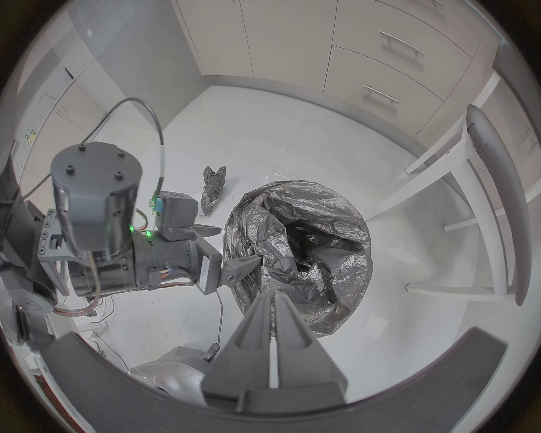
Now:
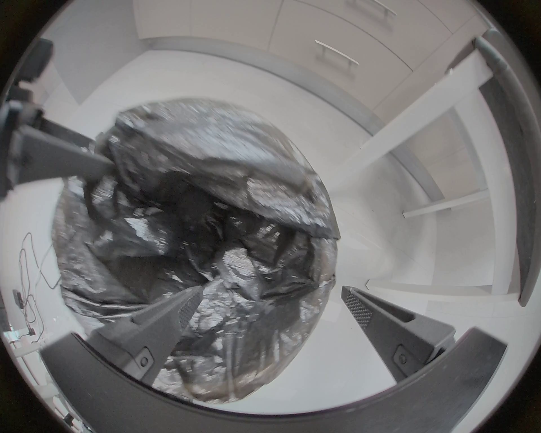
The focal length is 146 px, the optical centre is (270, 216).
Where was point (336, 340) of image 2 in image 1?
[378, 331]
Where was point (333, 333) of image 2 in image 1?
[377, 324]
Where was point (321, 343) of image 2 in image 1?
[366, 331]
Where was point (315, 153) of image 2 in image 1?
[367, 180]
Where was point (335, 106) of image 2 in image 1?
[382, 132]
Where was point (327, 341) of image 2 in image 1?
[371, 330]
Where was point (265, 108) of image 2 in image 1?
[326, 145]
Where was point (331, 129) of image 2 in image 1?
[380, 157]
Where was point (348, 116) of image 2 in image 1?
[394, 140]
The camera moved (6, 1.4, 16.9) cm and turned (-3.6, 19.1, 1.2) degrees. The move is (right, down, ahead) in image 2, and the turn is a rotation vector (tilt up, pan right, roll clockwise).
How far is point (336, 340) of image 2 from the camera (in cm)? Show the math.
In image 1: (378, 331)
Lens distortion: too large to triangulate
Depth: about 32.5 cm
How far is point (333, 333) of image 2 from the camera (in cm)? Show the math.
In image 1: (377, 324)
Lens distortion: too large to triangulate
Depth: about 32.8 cm
